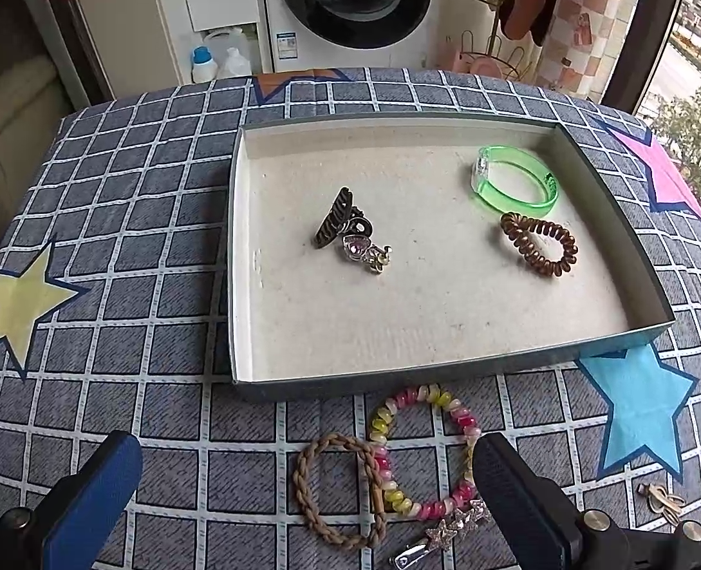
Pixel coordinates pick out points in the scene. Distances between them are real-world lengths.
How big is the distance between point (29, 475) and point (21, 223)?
0.239 meters

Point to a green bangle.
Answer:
(514, 189)

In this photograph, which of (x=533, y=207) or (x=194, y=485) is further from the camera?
(x=533, y=207)

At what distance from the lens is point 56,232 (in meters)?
0.275

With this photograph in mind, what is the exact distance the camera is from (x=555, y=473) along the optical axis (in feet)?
0.619

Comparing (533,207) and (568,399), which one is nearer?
(568,399)

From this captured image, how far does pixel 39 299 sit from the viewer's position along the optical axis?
0.780 feet

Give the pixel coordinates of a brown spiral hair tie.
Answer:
[540,244]

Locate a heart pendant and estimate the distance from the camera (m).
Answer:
(363, 252), 0.254 m

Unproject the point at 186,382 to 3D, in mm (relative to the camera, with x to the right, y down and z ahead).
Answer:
(-94, 56, 211)

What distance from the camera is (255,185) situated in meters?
0.296

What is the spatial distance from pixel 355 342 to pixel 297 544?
0.116 metres

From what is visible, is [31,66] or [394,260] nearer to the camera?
[394,260]

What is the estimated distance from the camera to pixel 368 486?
0.185 meters

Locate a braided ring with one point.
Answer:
[340, 502]

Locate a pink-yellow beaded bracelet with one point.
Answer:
[421,450]

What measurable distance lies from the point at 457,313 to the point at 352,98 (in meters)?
0.249

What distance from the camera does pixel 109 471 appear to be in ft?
0.251

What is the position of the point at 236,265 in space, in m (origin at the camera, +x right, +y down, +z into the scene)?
(-0.067, -0.012, 0.227)

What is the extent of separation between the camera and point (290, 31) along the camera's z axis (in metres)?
1.163

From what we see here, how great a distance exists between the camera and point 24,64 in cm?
72.8

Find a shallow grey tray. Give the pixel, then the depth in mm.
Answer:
(428, 373), 192 mm

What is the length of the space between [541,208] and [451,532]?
229mm
